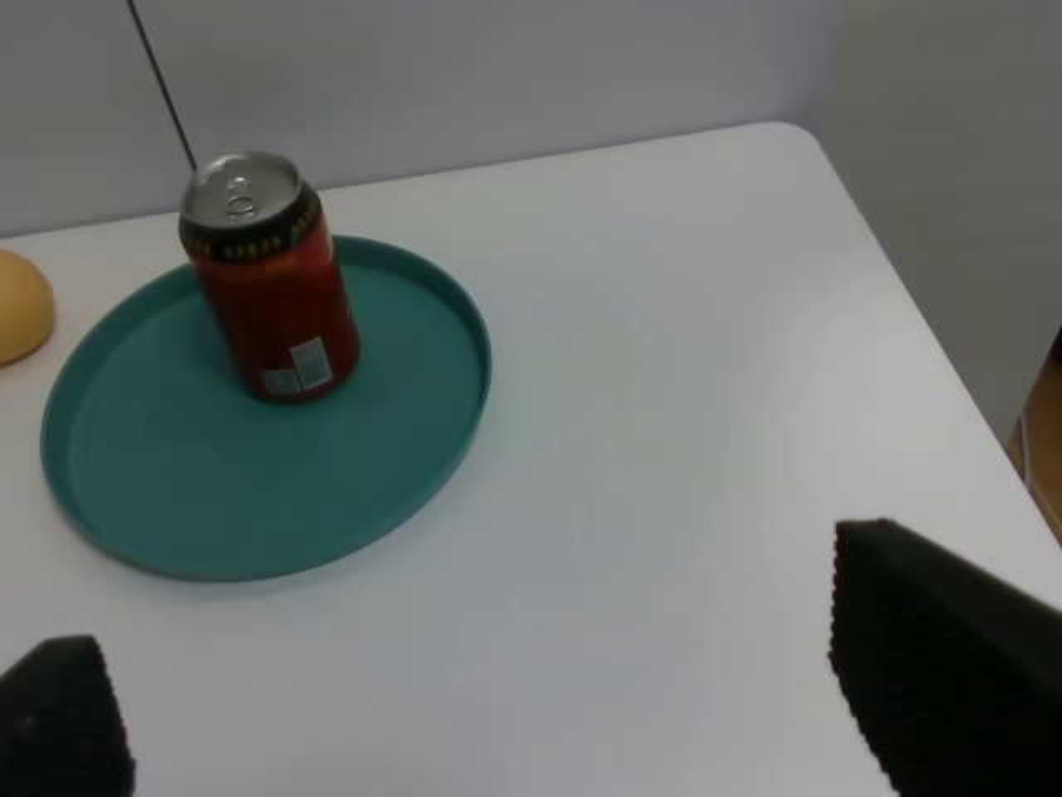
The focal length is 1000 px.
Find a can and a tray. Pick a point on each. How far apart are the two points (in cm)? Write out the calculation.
Can: pixel (269, 283), depth ≈ 42.9 cm
Tray: pixel (168, 482), depth ≈ 46.1 cm
Gap in the image plane ≈ 10.3 cm
Depth gap = 46.1 − 42.9 = 3.2 cm
Straight-line distance = √(gap in the image plane² + depth gap²) = √(10.3² + 3.2²) = 10.8 cm
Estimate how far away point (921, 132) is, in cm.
66.3
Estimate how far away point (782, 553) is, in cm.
40.2
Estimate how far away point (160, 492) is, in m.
0.46
